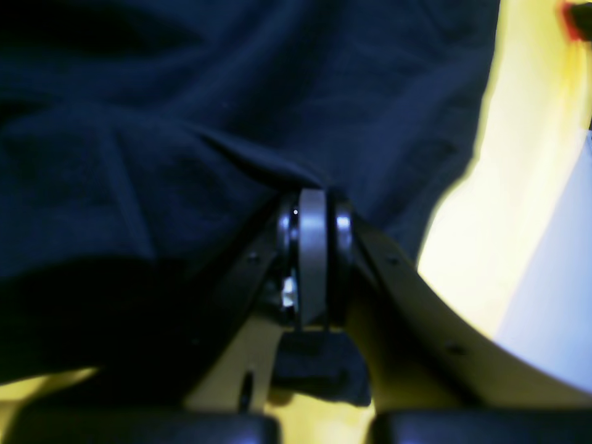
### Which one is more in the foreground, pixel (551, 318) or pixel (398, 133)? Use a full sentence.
Between pixel (551, 318) and pixel (398, 133), the one more in the foreground is pixel (398, 133).

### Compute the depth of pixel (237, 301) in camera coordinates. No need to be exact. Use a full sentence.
The z-distance from the camera to pixel (237, 301) is 7 cm.

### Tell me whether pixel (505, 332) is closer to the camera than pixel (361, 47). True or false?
False

